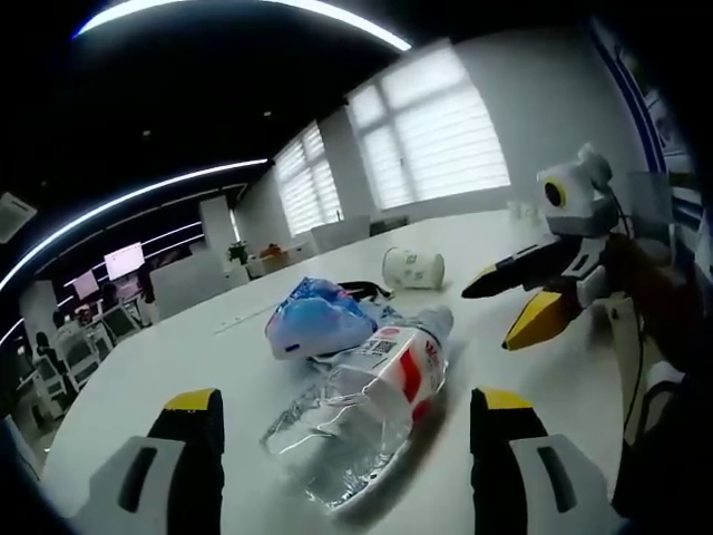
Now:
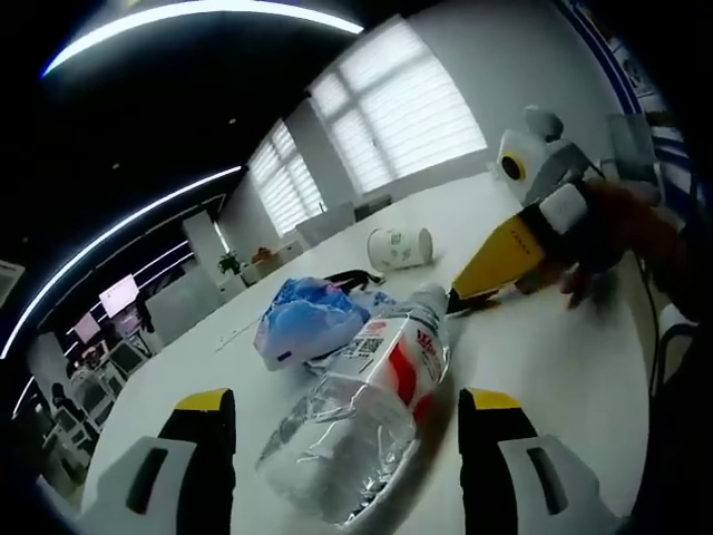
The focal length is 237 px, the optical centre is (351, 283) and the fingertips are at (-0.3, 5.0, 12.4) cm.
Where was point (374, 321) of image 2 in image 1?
[388, 327]
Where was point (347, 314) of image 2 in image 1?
[358, 320]
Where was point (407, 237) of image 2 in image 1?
[422, 260]
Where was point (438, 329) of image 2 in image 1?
[442, 345]
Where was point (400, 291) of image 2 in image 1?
[408, 308]
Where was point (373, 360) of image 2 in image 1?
[386, 358]
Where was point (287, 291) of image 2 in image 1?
[306, 288]
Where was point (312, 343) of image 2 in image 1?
[322, 340]
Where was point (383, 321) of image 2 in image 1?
[396, 328]
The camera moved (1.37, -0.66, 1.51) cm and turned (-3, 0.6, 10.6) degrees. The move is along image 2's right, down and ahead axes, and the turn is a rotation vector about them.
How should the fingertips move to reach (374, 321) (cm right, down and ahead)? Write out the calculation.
Match in image 1: (388, 327)
Lens distortion: small
Without the rotation = (388, 327) rotated by (3, -0.6, -10.6) degrees = (391, 307)
Shift in x = 391 - 374 = 17 px
Pixels from centre = 391 - 351 = 40 px
Depth = (focal length * move right - pixels from centre * move ahead) / shift = (237 * 1.37 - 40 * 1.51) / 17 = (324.69 - 60.4) / 17 = 264.29 / 17 = 15.5 cm
Right of the camera = (x - centre x) * depth / focal length = (374 - 351) * 15.5 / 237 = 1.5 cm
Down from the camera = (y - centre y) * depth / focal length = (321 - 283) * 15.5 / 237 = 2.5 cm
From the fingertips = (right, down, depth) - fingertips = (1.5, 2.5, 15.5) - (-0.3, 5.0, 12.4) = (1.8, -2.5, 3.1) cm
Between the fingers? no
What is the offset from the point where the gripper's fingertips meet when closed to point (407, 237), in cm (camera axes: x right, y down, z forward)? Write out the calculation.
Match in image 1: (422, 260)
Lens distortion: small
Without the rotation = (422, 260) rotated by (3, -0.6, -10.6) degrees = (413, 235)
Shift in x = 413 - 407 = 6 px, too small to triangulate
Depth: about 32.5 cm
Right of the camera: about 7.9 cm
Down from the camera: about -6.4 cm
From the fingertips = (right, down, depth) - fingertips = (7.9, -6.4, 32.5) - (-0.3, 5.0, 12.4) = (8.2, -11.4, 20.1) cm
Between the fingers? no
